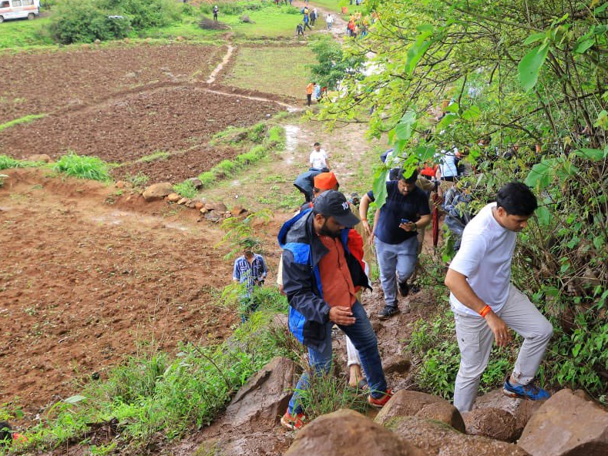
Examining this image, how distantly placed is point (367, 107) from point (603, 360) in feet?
8.75

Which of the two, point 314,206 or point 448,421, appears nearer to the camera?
point 448,421

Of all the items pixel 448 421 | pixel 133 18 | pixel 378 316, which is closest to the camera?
pixel 448 421

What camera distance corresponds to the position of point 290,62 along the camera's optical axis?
3140 centimetres

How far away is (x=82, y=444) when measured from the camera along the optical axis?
5.77m

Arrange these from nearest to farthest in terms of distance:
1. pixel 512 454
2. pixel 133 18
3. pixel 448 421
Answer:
pixel 512 454, pixel 448 421, pixel 133 18

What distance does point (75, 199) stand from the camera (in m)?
15.0

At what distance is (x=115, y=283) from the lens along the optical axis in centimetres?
1060

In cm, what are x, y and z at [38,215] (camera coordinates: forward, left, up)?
(1396, 481, 28)

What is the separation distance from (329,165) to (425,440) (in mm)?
12072

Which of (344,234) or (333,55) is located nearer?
(344,234)

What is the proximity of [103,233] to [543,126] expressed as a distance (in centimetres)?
958

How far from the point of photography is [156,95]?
24298 millimetres

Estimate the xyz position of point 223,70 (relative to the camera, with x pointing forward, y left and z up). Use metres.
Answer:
(29.19, 3.20, 6.42)

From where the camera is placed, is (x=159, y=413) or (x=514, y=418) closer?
(x=514, y=418)

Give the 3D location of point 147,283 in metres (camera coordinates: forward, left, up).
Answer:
(10.54, 2.15, -0.75)

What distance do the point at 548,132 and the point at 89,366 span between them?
18.3 ft

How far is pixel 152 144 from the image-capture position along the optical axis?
18523 millimetres

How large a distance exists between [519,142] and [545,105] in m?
0.47

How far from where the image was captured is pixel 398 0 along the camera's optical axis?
221 inches

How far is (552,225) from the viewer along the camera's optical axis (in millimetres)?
4830

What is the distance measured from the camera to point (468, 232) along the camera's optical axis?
381cm

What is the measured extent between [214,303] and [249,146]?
883 centimetres
